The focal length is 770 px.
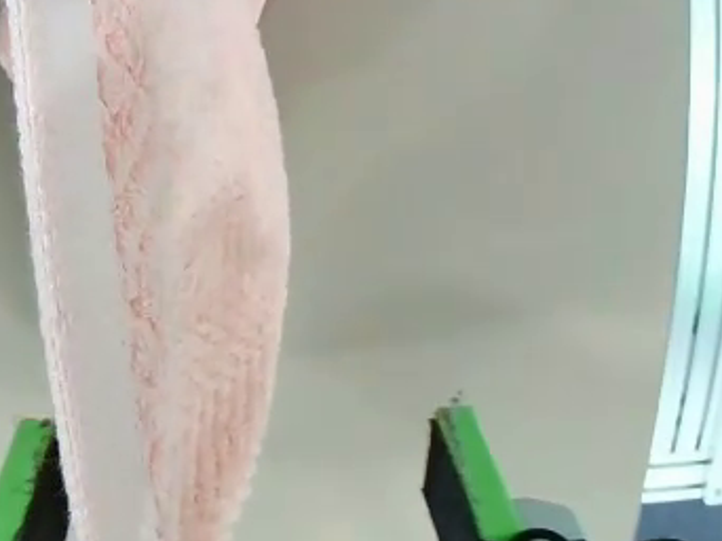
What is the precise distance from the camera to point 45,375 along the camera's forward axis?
54.6 cm

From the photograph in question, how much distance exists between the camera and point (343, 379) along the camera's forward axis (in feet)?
1.79

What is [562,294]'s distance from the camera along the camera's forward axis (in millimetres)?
528

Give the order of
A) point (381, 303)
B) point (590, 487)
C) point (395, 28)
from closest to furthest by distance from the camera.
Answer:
point (395, 28)
point (381, 303)
point (590, 487)

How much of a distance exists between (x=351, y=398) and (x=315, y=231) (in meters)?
0.13

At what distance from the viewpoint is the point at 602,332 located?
1.762 ft

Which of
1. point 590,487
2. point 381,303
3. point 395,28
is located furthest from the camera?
point 590,487

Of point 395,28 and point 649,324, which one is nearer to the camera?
point 395,28

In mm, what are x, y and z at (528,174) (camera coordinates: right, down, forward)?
(113, -63, 502)

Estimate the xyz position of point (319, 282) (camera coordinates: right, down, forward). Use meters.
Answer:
(-0.028, 0.008, 0.523)

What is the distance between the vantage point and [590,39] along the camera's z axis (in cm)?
47.4

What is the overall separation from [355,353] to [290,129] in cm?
16.4

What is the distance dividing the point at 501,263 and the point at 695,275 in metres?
0.27

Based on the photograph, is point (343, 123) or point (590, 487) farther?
point (590, 487)

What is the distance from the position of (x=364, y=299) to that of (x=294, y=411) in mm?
101

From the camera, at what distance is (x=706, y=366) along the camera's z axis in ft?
2.34

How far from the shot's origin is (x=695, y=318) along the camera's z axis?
27.32 inches

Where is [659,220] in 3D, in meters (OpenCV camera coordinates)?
(0.211, -0.032, 0.512)

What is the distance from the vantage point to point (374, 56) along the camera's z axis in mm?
477

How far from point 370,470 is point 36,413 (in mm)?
263

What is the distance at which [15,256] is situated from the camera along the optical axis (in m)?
0.52

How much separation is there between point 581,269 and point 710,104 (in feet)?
0.80
